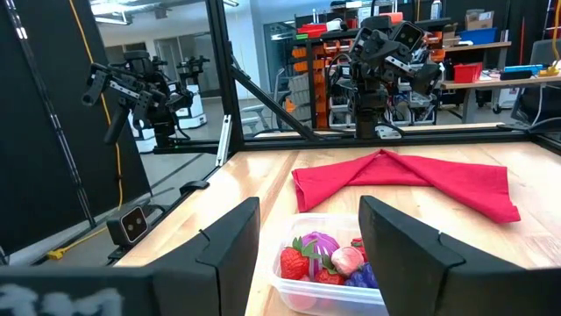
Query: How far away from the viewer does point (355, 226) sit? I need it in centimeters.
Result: It's roughly 35.8 cm from the lens.
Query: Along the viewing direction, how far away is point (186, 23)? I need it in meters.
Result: Maybe 4.722 m.
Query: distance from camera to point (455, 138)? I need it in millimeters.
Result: Point (455, 138) sits about 680 mm away.
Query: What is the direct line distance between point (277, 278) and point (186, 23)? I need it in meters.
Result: Somewhere around 5.306 m.
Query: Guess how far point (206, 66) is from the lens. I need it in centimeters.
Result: That's 471.3 cm.
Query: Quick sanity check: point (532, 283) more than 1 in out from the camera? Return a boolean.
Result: True
